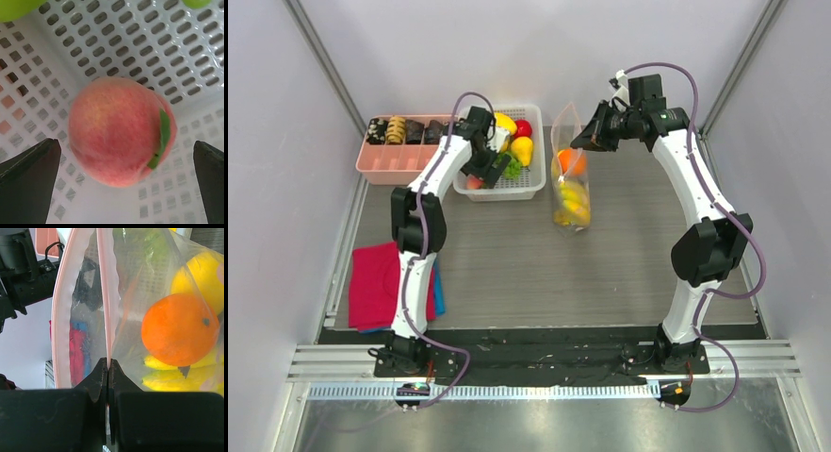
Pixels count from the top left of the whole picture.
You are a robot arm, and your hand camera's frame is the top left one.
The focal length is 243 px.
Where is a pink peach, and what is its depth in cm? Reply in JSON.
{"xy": [120, 131], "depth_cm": 13.5}
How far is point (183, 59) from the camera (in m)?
0.182
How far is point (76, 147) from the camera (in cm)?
14.7
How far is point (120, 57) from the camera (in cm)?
18.7
